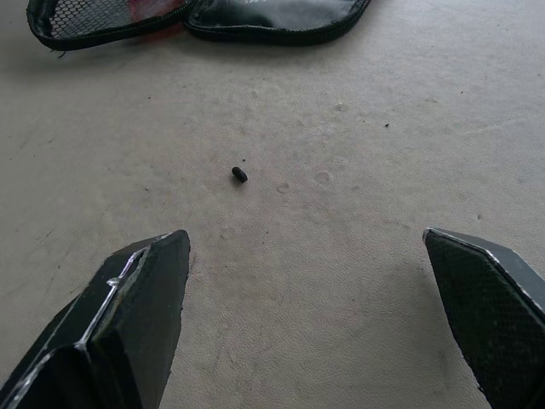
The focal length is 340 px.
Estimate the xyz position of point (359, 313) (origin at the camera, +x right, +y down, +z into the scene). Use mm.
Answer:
(27, 32, 100)

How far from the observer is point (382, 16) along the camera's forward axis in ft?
0.606

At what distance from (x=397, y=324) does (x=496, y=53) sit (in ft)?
0.459

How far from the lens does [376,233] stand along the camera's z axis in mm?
114

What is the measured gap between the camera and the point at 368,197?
0.402 feet

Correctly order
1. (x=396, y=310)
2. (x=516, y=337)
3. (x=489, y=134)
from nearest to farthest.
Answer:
1. (x=516, y=337)
2. (x=396, y=310)
3. (x=489, y=134)

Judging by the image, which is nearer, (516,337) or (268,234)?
(516,337)

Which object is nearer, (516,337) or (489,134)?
(516,337)

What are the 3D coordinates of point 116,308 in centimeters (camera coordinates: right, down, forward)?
(-2.8, 1.9, 6.1)

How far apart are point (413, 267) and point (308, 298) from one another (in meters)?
0.034

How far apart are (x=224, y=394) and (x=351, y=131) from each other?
0.108 m

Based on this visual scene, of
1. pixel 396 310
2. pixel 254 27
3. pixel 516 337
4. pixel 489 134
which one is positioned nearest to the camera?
pixel 516 337

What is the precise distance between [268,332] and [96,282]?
5.4 cm

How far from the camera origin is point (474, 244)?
7.7 centimetres

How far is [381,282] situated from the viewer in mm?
104

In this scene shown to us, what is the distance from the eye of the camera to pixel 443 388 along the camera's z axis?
0.085 meters

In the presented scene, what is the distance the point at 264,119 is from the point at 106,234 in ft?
0.272

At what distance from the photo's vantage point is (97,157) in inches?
6.25

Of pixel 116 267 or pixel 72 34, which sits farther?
pixel 72 34

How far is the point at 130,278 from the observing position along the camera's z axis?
0.068 m

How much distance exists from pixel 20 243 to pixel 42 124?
0.078 metres

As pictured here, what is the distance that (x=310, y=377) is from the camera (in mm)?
92

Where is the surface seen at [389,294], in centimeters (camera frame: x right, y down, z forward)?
(3.7, 2.7, 10.2)
